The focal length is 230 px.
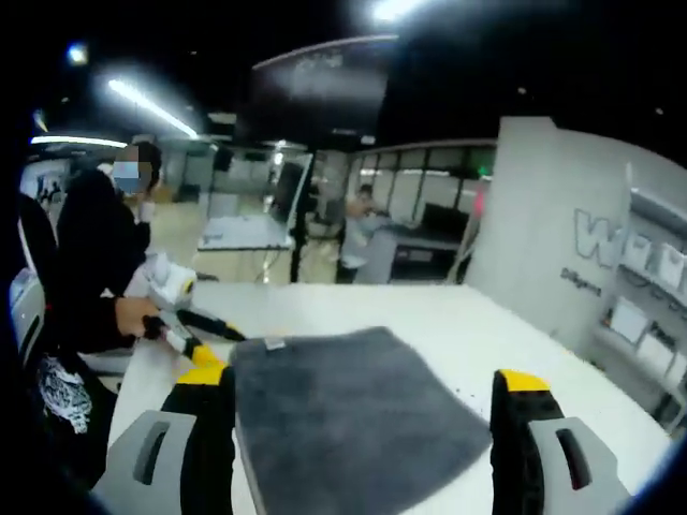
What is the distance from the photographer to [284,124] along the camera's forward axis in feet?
1.75

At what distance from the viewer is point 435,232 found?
2.90 meters

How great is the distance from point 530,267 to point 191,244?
4.40m

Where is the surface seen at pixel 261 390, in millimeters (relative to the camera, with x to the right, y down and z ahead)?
(-143, 177, 276)

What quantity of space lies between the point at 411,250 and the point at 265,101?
1.99 metres

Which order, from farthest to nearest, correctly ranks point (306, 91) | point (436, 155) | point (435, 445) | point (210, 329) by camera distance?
point (436, 155) > point (306, 91) > point (210, 329) > point (435, 445)

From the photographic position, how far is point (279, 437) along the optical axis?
21.5 centimetres

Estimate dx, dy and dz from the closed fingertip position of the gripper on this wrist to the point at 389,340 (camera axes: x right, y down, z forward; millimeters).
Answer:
(52, 96, 333)

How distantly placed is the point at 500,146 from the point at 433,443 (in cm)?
296.8

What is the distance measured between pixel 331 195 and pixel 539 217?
415.7cm

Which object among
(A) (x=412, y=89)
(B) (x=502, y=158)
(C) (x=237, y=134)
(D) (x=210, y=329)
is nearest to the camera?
(D) (x=210, y=329)

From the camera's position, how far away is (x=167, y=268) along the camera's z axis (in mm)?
260

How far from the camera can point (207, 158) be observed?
3.54 metres

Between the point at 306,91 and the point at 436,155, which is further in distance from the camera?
the point at 436,155

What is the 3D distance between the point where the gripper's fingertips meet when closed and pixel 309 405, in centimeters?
22.0

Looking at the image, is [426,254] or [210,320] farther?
[426,254]

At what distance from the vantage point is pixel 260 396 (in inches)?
10.43

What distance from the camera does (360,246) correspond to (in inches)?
102.69

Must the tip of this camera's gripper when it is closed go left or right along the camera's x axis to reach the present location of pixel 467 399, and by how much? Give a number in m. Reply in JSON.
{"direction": "right", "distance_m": 0.190}

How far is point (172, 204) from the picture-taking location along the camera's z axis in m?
3.48

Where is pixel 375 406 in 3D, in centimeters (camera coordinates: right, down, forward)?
(2.4, 20.5, 29.5)

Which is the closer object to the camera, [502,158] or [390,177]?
[502,158]

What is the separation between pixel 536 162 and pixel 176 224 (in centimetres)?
537.0

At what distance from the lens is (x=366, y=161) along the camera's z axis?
18.137 ft

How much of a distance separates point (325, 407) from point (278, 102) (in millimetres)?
754

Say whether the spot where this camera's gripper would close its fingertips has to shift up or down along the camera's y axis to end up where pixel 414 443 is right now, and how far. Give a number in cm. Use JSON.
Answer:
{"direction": "down", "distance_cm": 18.3}

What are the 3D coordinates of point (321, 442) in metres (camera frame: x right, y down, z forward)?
(-0.048, 0.220, 0.223)
